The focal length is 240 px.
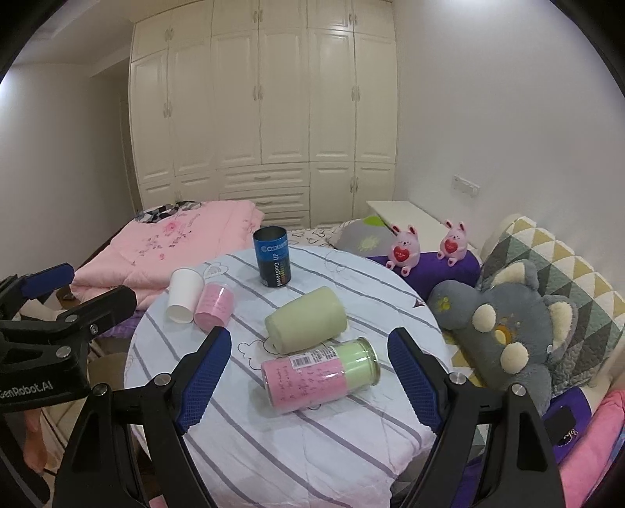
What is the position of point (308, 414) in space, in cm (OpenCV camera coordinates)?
(0.0, 17.6, 25.2)

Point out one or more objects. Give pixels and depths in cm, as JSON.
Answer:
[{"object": "pale green cup", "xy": [306, 319], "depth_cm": 32.0}, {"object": "pink-and-green jar", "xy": [320, 374], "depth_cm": 24.1}, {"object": "blue can", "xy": [272, 257], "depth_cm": 43.5}, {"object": "white cup", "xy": [183, 295], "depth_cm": 37.3}, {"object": "pink cup", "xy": [215, 305], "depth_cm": 35.8}]

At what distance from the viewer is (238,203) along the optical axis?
1.506 meters

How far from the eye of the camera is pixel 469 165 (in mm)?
1039

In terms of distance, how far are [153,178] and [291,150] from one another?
4.105ft

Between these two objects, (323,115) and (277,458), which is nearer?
(277,458)

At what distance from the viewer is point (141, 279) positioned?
2.629ft

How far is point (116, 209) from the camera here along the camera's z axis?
2.436 meters

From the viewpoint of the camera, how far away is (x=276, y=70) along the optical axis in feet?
4.630

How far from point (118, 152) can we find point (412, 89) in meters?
3.526

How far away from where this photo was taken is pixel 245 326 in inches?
15.17

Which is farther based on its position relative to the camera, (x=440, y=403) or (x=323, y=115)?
(x=323, y=115)

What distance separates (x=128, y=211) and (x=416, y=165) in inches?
141.98

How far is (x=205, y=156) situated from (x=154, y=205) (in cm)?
67.4

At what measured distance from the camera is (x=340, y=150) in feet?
6.007

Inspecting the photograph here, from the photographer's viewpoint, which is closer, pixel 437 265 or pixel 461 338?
pixel 461 338

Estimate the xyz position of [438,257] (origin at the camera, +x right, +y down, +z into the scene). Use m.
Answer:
(0.488, -0.041, 0.815)

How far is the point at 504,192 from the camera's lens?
0.825 m
